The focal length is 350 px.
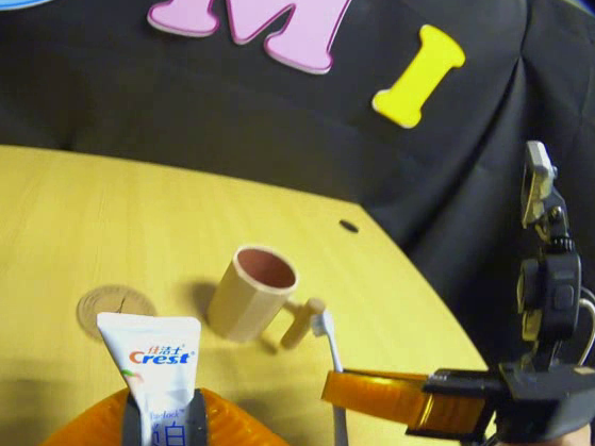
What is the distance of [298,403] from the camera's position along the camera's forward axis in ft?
1.135

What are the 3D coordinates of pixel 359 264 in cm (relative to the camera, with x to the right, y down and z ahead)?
(12.9, 9.1, 68.9)

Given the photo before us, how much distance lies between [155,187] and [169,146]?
117 millimetres

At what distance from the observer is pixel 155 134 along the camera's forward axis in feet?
2.004

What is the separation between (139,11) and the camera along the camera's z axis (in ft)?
1.378

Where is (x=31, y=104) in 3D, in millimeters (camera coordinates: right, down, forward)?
(-454, -267, 448)

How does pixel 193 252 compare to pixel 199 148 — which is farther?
pixel 199 148

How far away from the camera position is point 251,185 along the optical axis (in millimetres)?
767

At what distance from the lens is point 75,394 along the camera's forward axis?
0.218 metres

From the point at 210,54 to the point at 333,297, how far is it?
0.515 meters

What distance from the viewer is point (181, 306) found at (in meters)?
0.379

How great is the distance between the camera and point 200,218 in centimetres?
56.2

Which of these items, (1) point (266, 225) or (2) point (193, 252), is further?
(1) point (266, 225)

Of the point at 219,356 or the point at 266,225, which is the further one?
the point at 266,225

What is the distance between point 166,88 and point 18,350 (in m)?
0.539

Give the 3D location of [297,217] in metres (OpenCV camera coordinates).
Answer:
(0.001, -0.013, 0.729)

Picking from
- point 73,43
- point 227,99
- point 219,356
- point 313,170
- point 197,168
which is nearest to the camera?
point 219,356

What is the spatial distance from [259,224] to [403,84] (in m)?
0.500

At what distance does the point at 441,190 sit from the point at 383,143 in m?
0.299

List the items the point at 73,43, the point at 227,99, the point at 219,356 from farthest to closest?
the point at 227,99
the point at 73,43
the point at 219,356

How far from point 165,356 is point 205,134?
0.610 m

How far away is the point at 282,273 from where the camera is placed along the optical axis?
1.249 feet

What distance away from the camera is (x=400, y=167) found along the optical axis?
87.9 cm
